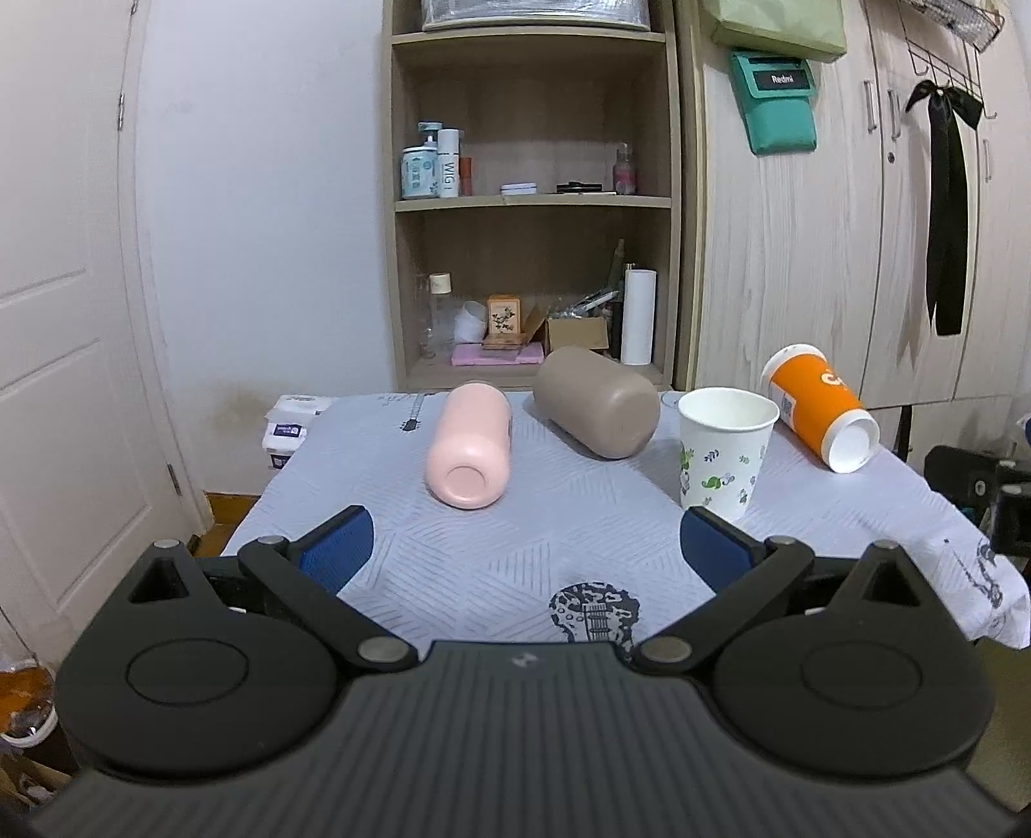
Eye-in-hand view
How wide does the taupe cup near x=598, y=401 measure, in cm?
Somewhere near 7.5 centimeters.
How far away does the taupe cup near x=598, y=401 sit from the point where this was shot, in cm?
38.5 centimeters or so.
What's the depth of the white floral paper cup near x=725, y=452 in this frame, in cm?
I'd estimate 29.2 centimeters.
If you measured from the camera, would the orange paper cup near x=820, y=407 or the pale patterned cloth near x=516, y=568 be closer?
The pale patterned cloth is closer.
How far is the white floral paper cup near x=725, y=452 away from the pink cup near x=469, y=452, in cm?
The distance is about 17.1 centimeters.
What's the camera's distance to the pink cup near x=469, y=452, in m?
It's about 0.324 meters away.
